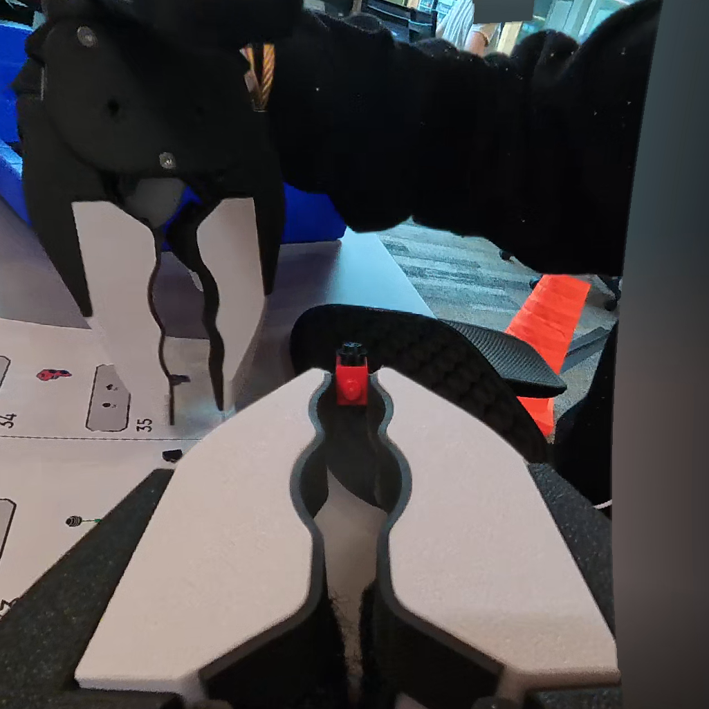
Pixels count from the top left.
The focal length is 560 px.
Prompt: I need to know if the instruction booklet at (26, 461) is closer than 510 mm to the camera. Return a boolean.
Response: True

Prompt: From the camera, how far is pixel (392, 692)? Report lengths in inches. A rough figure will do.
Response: 7

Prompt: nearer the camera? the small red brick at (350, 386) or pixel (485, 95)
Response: small red brick at (350, 386)

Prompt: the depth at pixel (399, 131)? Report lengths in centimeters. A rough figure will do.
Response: 33

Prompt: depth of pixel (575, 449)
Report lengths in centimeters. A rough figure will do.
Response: 32

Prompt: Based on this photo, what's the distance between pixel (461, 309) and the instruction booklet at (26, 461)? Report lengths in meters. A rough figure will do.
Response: 2.20

